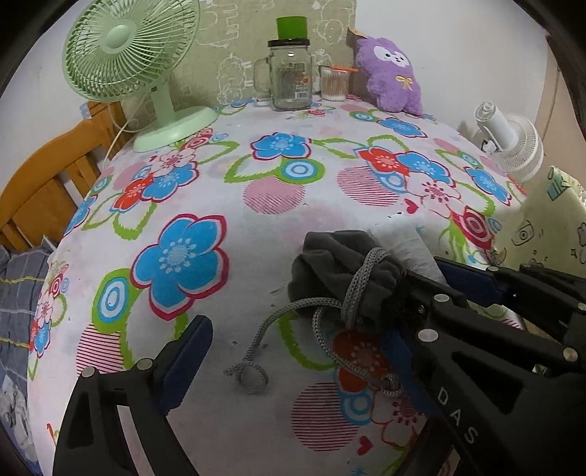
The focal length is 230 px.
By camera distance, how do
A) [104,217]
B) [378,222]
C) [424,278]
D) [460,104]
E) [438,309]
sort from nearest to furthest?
[438,309]
[424,278]
[378,222]
[104,217]
[460,104]

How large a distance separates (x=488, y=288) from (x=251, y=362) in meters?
0.133

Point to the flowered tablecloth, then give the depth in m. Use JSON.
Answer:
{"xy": [220, 190], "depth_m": 0.196}

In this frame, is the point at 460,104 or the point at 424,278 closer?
the point at 424,278

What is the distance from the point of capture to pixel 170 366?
0.219ft

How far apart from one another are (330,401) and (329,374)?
0.014m

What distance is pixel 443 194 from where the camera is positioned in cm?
18.8

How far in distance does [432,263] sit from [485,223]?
0.414ft

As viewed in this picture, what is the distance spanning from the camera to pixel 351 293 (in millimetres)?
96

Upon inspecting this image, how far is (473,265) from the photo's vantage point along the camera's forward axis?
0.445 feet

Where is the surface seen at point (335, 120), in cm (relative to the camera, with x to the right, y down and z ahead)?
(6.3, -21.2, 30.4)

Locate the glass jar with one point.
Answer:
[289,73]

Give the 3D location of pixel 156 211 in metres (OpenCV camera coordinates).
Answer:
(-0.134, -0.043, 0.185)

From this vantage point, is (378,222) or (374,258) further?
(378,222)

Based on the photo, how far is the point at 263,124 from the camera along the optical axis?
0.981 feet

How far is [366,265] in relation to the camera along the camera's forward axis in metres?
0.100

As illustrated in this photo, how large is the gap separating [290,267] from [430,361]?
103 millimetres

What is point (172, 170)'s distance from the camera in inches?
9.11

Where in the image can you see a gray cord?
(265, 326)

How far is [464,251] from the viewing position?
0.146m

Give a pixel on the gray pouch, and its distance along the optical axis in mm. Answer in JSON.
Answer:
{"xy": [344, 278], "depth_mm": 103}
